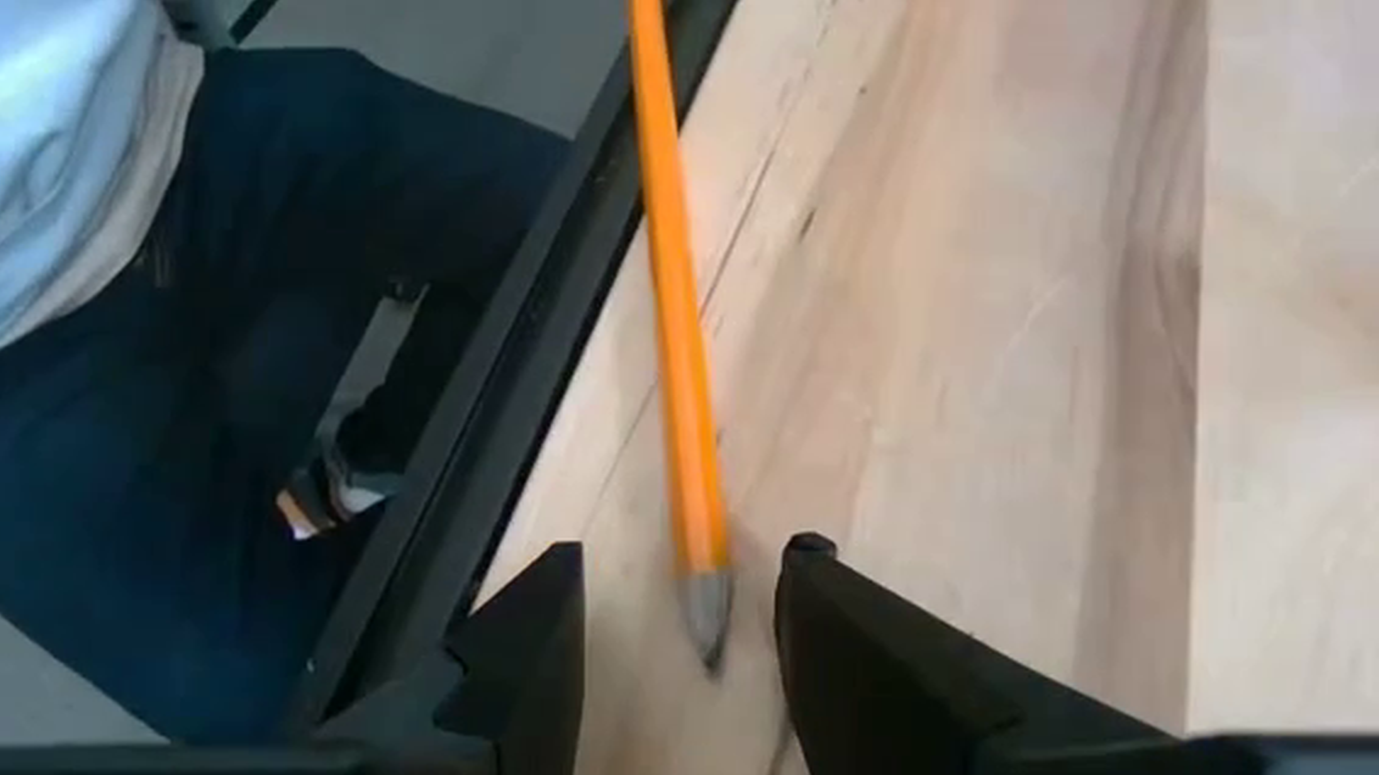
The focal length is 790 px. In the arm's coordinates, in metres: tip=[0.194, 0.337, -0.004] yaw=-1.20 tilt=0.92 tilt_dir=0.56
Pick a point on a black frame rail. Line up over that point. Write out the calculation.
Black frame rail: at (527, 337)
Going straight down, the gripper lands at: (698, 586)
Error right in the image: about -0.029 m
Error up in the image: about 0.050 m
Image right, in the arm's axes = (cos(yaw), sin(yaw)) = (cos(-1.20), sin(-1.20)) = (0.362, -0.932)
Image up, in the arm's axes = (-sin(yaw), cos(yaw)) = (0.932, 0.362)
Move = error right * image right + error up * image up = -0.029 * (0.362, -0.932) + 0.050 * (0.932, 0.362) = (0.036, 0.045) m
New position = tip + move = (0.194, 0.337) + (0.036, 0.045) = (0.230, 0.382) m
Length of the move = sqrt(0.036^2 + 0.045^2) = 0.058 m
Lined up before the move (within 0.02 m)? 0.058 >= 0.02, so no
